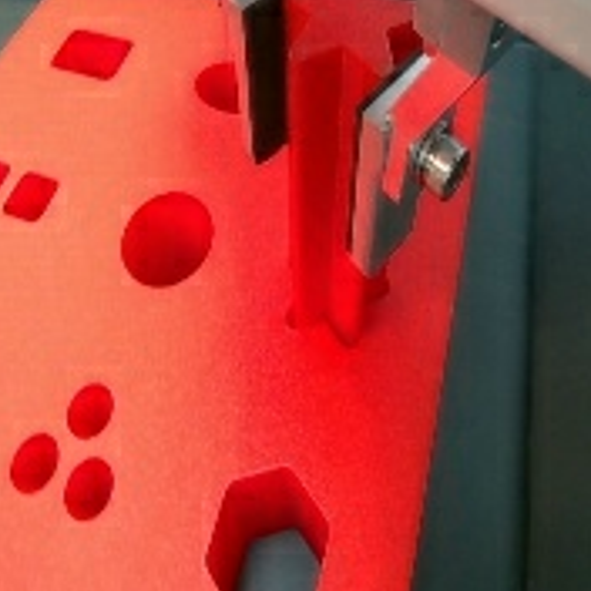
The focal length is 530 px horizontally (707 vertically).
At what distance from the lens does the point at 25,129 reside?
0.240 metres

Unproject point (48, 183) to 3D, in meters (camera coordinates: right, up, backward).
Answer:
(-0.107, 0.037, -0.227)

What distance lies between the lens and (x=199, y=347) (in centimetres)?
19.1

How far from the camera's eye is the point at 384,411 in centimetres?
17.8

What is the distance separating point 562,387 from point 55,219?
0.711 ft

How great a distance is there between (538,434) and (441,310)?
6.4 centimetres

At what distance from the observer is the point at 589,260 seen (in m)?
0.229

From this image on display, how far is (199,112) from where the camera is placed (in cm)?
23.9

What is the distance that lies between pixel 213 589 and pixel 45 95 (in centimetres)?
19.1

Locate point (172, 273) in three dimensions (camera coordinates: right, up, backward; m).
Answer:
(-0.055, 0.007, -0.236)

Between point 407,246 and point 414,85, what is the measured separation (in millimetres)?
103

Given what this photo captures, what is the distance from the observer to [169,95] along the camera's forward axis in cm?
24.4

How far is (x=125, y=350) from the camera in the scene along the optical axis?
191 mm

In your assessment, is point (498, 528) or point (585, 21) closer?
point (585, 21)

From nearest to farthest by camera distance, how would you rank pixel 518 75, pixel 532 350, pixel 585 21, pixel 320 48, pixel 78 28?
pixel 585 21 < pixel 320 48 < pixel 532 350 < pixel 78 28 < pixel 518 75

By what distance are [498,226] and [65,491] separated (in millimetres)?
218

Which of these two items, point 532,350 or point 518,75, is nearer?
point 532,350

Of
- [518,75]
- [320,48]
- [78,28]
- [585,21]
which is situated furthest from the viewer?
[518,75]

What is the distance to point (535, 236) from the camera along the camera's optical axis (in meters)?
0.261

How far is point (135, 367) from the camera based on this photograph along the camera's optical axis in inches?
7.42

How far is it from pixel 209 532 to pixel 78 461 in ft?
0.158

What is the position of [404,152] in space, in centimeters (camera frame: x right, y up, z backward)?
(2.2, 2.2, -10.6)

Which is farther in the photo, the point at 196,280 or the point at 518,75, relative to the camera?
the point at 518,75
